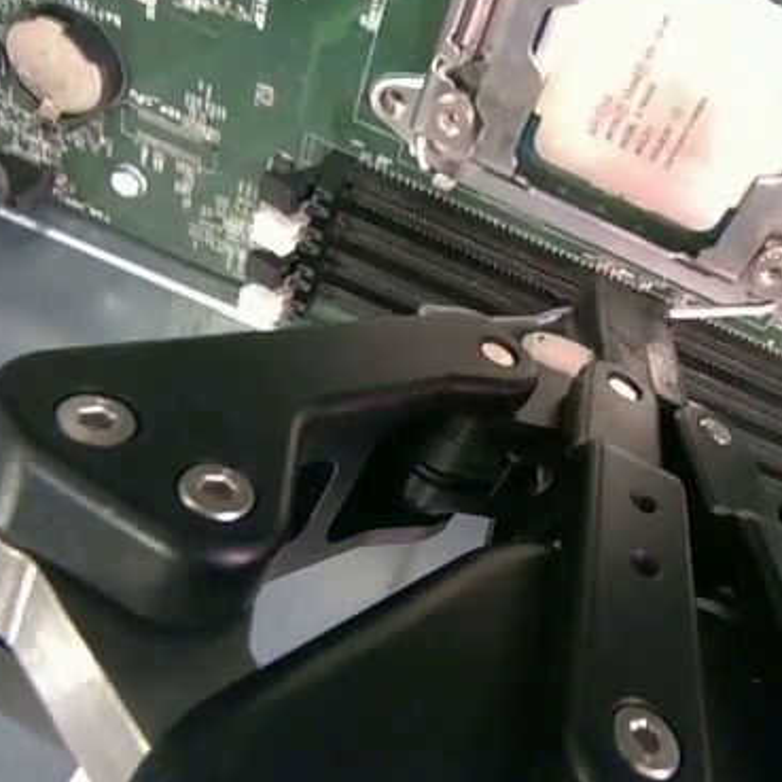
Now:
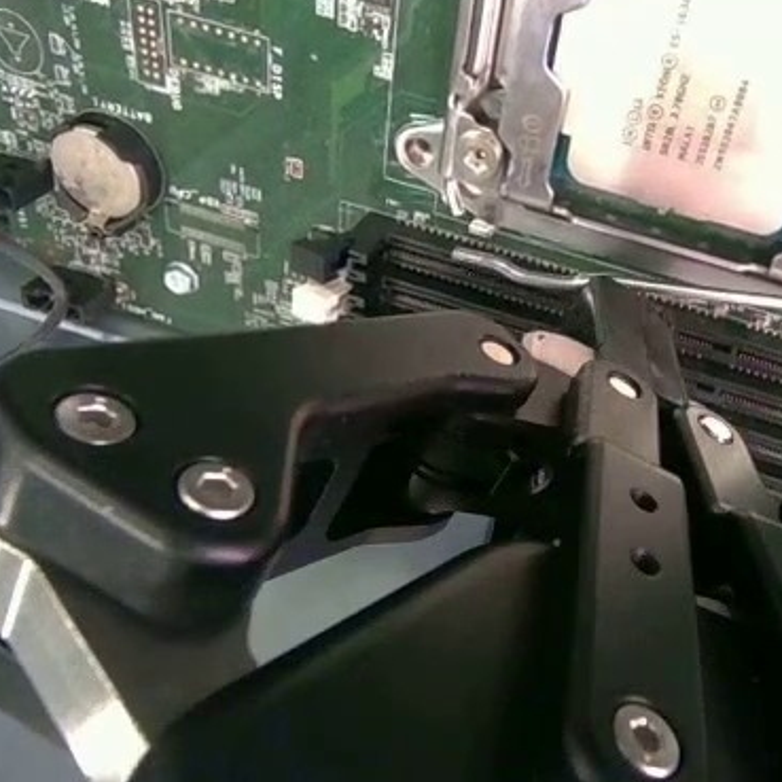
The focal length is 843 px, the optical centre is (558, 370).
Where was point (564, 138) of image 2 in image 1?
[535, 118]
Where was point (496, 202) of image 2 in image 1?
[461, 161]
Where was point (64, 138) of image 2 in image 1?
[24, 27]
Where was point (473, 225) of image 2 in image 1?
[436, 179]
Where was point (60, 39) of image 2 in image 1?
out of view
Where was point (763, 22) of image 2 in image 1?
[729, 51]
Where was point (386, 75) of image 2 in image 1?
[372, 26]
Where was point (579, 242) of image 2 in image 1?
[531, 209]
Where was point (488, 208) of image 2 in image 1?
[450, 165]
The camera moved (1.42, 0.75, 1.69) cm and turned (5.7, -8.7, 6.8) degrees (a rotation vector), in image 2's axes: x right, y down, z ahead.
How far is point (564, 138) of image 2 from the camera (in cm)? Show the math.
Match in image 1: (535, 118)
Lens distortion: small
Corrected for the turn = (535, 118) rotated by (-5.7, 8.7, -6.8) degrees = (638, 203)
Parallax in x = 638 - 564 = 74 px
Pixels from centre = 638 - 558 = 80 px
Depth = (focal length × move right - pixels from centre × move ahead) / parallax = (843 × 1.42 - 80 × 1.69) / 74 = (1197.06 - 135.2) / 74 = 1061.86 / 74 = 14.3 cm
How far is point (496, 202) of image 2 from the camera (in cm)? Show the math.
Match in image 1: (461, 161)
Lens distortion: small
Corrected for the turn = (461, 161) rotated by (-5.7, 8.7, -6.8) degrees = (571, 254)
Parallax in x = 571 - 496 = 75 px
Pixels from centre = 571 - 558 = 13 px
Depth = (focal length × move right - pixels from centre × move ahead) / parallax = (843 × 1.42 - 13 × 1.69) / 75 = (1197.06 - 21.97) / 75 = 1175.09 / 75 = 15.7 cm
